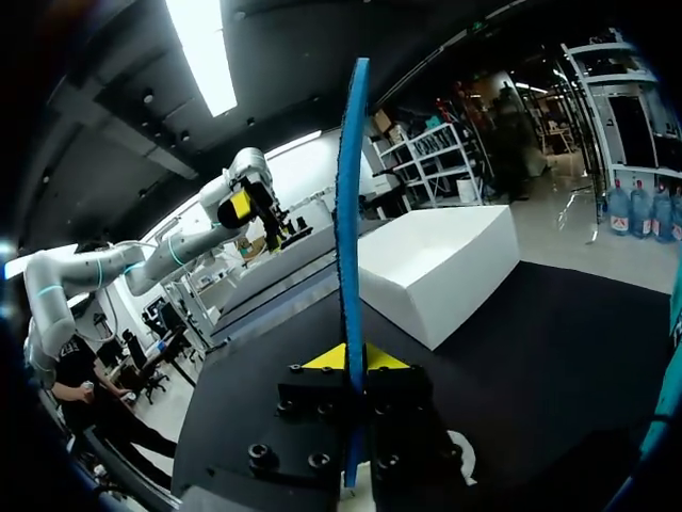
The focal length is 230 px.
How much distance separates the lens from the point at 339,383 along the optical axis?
0.074 meters

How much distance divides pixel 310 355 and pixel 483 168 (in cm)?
324.6

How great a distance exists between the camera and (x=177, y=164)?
2640 millimetres

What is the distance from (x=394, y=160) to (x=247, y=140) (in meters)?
3.348

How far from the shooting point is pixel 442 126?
2.562m

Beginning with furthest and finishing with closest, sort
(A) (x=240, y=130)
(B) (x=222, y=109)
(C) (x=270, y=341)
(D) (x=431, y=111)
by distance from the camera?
1. (A) (x=240, y=130)
2. (D) (x=431, y=111)
3. (B) (x=222, y=109)
4. (C) (x=270, y=341)

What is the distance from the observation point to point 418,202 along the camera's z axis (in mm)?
4685

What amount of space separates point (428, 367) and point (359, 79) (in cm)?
37.0

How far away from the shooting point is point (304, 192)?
447.1 cm

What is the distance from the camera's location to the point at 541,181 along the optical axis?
2861 millimetres

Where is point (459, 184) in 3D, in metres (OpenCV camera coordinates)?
(1.526, -1.166, 2.937)

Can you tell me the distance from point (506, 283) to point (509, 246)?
0.077 meters

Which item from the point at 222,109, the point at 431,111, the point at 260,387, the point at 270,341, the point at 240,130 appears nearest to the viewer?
the point at 260,387

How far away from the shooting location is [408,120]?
3099 mm

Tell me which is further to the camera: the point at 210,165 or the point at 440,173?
the point at 210,165

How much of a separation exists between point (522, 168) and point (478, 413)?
5.048m

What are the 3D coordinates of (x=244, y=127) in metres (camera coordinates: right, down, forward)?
(-2.375, -2.850, 3.666)

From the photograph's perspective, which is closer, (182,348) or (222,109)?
(222,109)

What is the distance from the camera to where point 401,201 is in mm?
3962

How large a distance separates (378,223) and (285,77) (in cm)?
337.8

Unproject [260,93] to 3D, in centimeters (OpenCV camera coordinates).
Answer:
(-167.6, -293.8, 279.7)

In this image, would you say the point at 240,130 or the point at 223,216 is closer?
the point at 223,216

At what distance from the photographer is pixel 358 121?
0.073 metres
